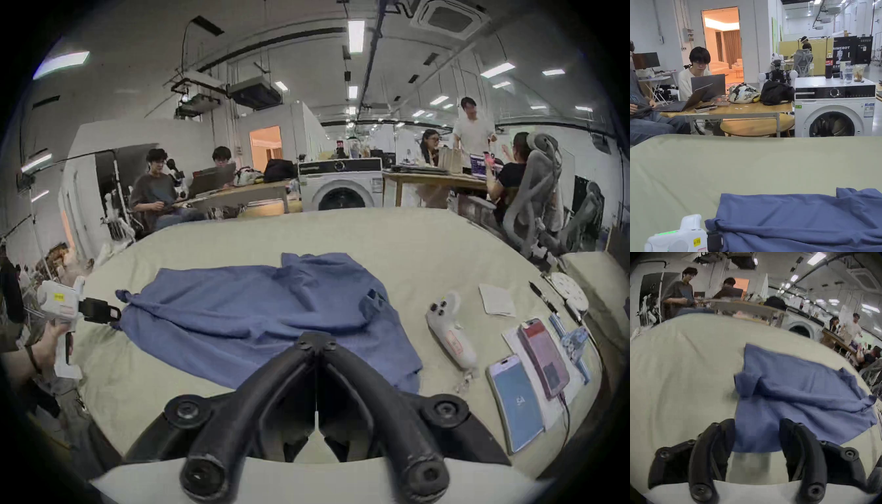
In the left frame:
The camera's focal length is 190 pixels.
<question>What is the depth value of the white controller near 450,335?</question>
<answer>Roughly 20.2 centimeters from the viewpoint.</answer>
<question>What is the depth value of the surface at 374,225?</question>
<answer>Roughly 72.2 centimeters from the viewpoint.</answer>
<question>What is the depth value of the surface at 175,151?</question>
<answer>Roughly 373.6 centimeters from the viewpoint.</answer>
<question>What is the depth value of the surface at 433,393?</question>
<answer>Roughly 15.6 centimeters from the viewpoint.</answer>
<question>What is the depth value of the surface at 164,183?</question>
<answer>Roughly 133.9 centimeters from the viewpoint.</answer>
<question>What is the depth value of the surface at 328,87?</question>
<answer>Roughly 573.8 centimeters from the viewpoint.</answer>
